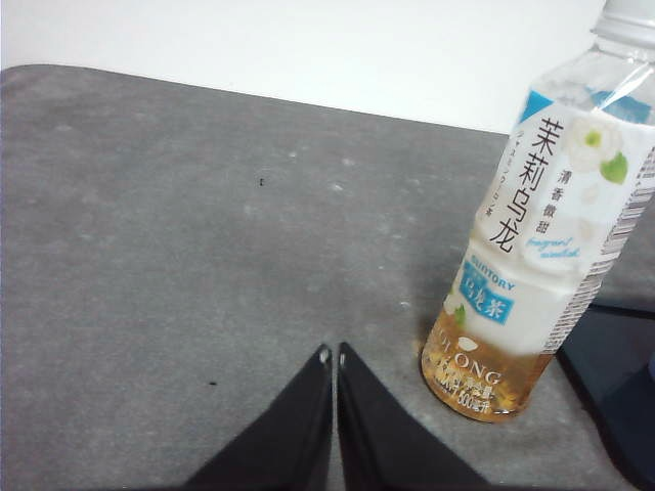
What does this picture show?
It shows a labelled plastic drink bottle on a flat surface, with the dark tips of a gripper at the bottom of the view.

Which is farther away in this picture, the spot at column 55, row 83 or the pale bottle seen at column 543, row 219? Reply in plain English.
The spot at column 55, row 83 is deeper.

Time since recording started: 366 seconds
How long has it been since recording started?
366 seconds

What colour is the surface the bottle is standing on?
Dark grey

I'm checking: the spot at column 372, row 436 further than 5 cm from the camera? (Y/N)
Y

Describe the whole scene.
A plastic drink bottle with a mostly white label stands on the right side of a dark grey surface, appearing tilted in the view. Dark gripper fingers reach in from the bottom edge, and part of a dark object shows at the right edge. The background beyond the surface is plain white.

how much farther is the spot at column 311, row 39 compared to the spot at column 491, row 422
Give it in centimeters. Reply in plain English.
Depth difference is 39.4 cm.

